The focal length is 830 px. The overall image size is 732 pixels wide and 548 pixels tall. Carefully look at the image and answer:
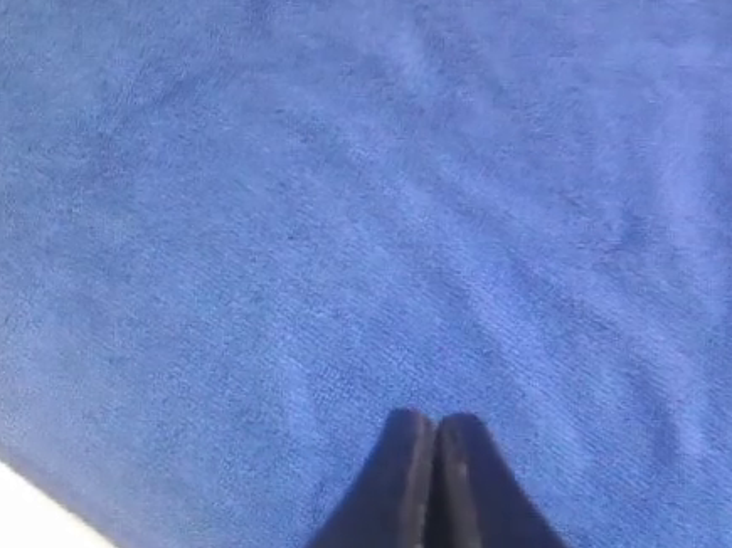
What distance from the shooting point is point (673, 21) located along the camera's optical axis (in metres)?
0.18

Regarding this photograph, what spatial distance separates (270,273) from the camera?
194mm

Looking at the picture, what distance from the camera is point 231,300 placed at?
0.644 feet

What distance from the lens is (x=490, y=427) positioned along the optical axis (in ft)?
0.60

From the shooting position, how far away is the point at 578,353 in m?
0.18

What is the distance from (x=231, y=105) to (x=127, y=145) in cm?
2.7

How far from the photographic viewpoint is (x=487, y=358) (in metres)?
0.18

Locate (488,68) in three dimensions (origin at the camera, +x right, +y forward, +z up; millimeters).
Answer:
(29, 191, 48)

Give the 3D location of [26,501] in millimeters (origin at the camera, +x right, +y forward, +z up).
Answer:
(-81, 209, -55)

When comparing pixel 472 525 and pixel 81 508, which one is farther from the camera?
pixel 81 508

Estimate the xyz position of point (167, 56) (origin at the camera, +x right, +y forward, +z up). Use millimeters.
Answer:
(-47, 204, 52)

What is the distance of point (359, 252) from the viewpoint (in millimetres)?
191

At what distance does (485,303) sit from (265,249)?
5.3 cm

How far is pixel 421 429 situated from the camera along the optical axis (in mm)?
109

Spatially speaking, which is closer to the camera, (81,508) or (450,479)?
(450,479)

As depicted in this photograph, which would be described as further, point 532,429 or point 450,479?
point 532,429

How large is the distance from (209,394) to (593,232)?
0.10 meters

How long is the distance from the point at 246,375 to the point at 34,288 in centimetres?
5.6

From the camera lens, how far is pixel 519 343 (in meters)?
0.18

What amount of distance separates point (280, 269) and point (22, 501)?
85 mm

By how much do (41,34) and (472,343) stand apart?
0.423ft
